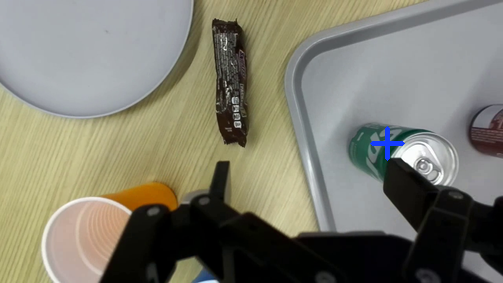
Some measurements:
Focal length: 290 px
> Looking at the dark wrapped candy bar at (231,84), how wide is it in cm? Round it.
3
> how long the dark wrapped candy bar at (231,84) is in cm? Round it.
13
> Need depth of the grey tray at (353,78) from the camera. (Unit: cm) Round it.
33
